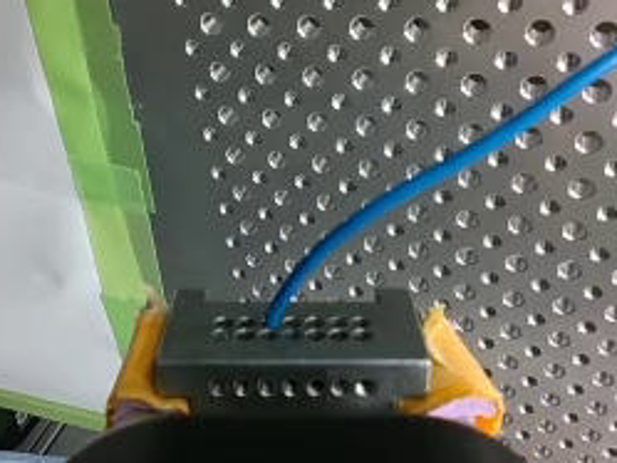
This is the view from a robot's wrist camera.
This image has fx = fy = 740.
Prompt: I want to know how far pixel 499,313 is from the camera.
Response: 33.4 centimetres

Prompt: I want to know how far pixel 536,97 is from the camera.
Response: 27.0 centimetres

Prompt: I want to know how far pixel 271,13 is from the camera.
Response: 27.8 centimetres

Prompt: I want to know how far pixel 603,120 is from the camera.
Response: 26.4 centimetres

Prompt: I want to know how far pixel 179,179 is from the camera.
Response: 34.6 centimetres

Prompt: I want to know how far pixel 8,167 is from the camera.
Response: 38.3 centimetres

